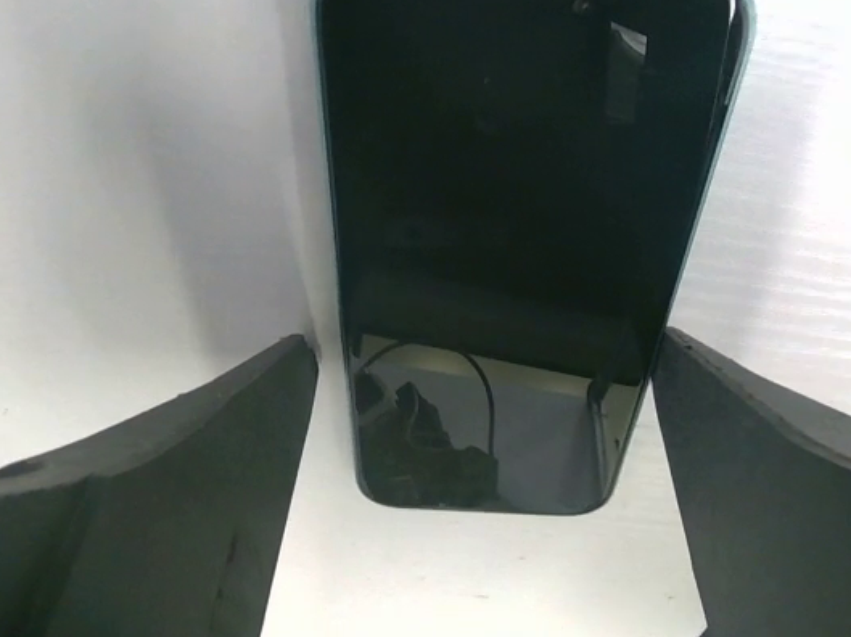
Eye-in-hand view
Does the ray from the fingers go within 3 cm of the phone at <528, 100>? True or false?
False.
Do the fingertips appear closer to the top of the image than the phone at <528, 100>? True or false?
False.
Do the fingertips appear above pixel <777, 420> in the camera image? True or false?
True.
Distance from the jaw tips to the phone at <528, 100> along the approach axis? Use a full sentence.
Along the gripper's pointing direction, the phone at <528, 100> lies ahead of the fingertips by 0.4 in.
